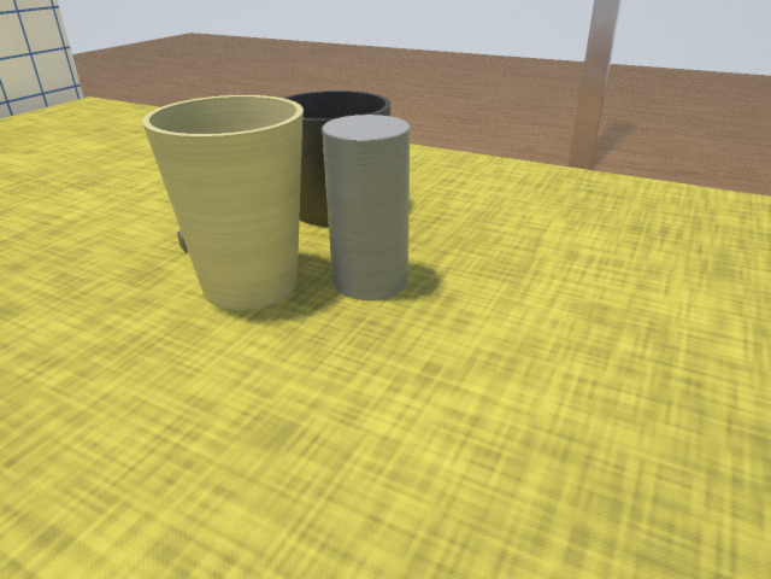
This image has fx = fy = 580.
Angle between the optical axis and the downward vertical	59°
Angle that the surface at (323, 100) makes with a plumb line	1°
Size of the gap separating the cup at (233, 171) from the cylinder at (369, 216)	1 cm
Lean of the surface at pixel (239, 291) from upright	7°
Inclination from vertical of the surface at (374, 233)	0°
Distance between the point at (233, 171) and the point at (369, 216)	7 cm
